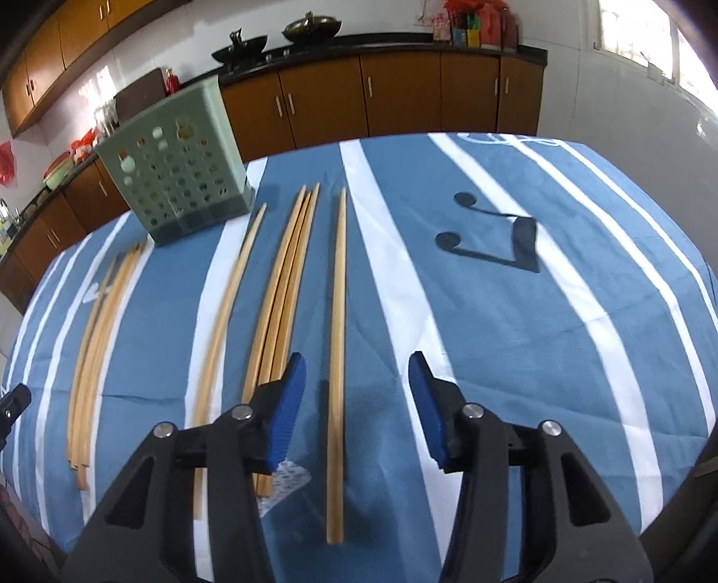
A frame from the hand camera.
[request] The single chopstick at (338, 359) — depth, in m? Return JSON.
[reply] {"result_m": 0.149}
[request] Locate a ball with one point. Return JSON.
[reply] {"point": null}
